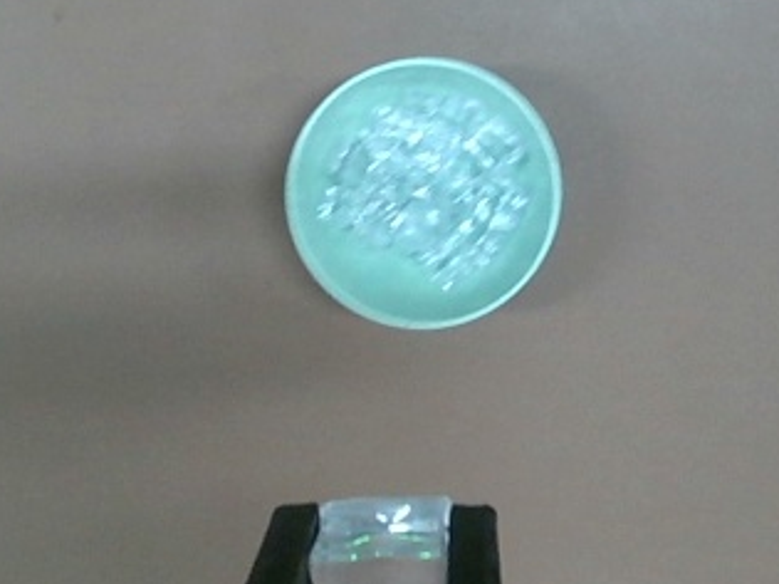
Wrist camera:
What would you say the width of the green bowl at [297, 189] is? (in millimetres)
Answer:
137 mm, roughly.
Would a 200 mm slot accommodate the ice at [434, 181] widthwise? (Y/N)
Answer:
Y
How far does the ice at [434, 181] lie from the point of view of this shot? (in millimetres)
Answer:
It's roughly 498 mm from the lens.
